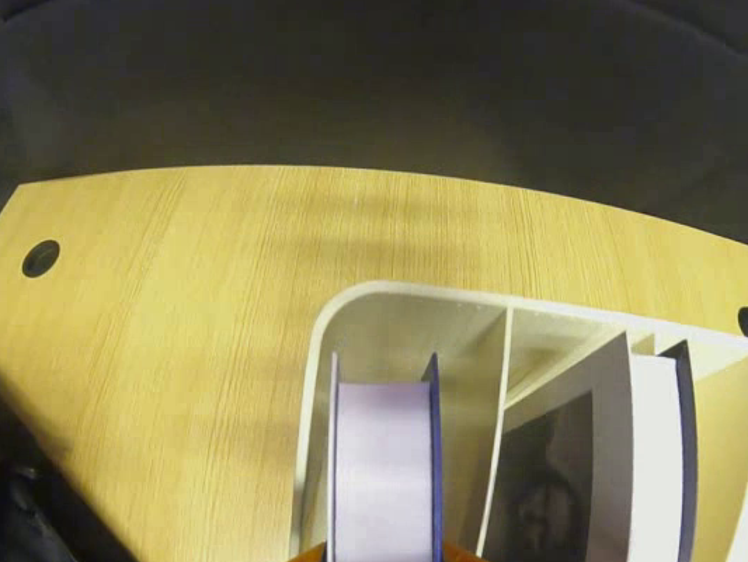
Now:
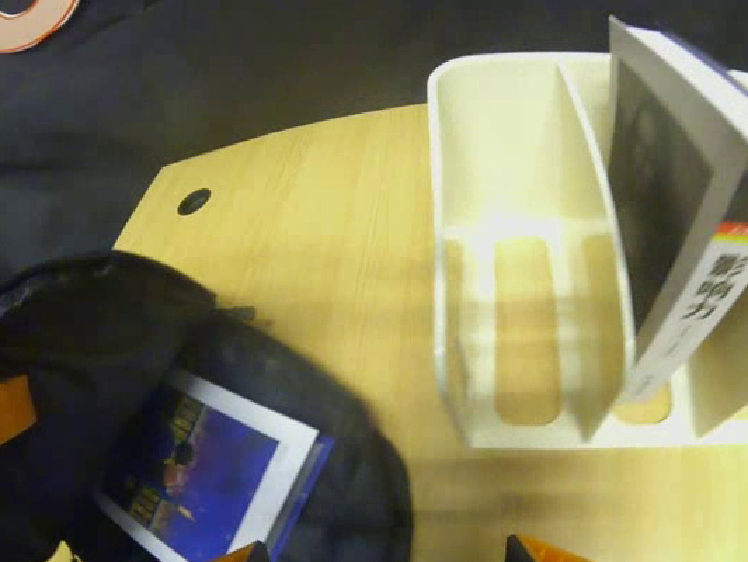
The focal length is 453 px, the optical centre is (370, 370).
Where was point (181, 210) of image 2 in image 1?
[27, 267]
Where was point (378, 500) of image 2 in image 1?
out of view
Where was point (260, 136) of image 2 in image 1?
[125, 172]
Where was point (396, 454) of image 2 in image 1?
out of view
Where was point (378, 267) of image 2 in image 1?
[234, 421]
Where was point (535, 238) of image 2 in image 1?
hidden
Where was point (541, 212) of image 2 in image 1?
hidden
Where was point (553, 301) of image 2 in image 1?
hidden
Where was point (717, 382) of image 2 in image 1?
out of view
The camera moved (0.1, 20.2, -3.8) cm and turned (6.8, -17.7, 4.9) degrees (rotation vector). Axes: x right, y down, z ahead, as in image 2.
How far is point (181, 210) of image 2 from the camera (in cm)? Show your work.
Same point in image 1: (27, 267)
Lens distortion: too large to triangulate
Depth: about 57.8 cm
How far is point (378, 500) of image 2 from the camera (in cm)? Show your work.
Same point in image 1: out of view, so can't triangulate
Depth: about 29.2 cm
